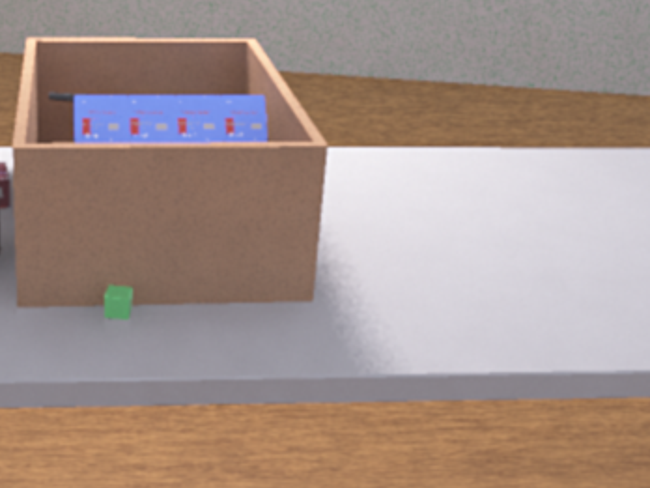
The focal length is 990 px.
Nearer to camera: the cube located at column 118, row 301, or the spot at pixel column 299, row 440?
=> The cube located at column 118, row 301
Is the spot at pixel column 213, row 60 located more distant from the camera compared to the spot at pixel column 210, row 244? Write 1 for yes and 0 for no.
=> 1
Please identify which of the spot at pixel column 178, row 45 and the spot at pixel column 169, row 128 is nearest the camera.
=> The spot at pixel column 169, row 128
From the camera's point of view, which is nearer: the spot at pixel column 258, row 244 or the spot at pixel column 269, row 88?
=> The spot at pixel column 258, row 244
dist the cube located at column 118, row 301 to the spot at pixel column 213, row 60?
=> 0.457 meters
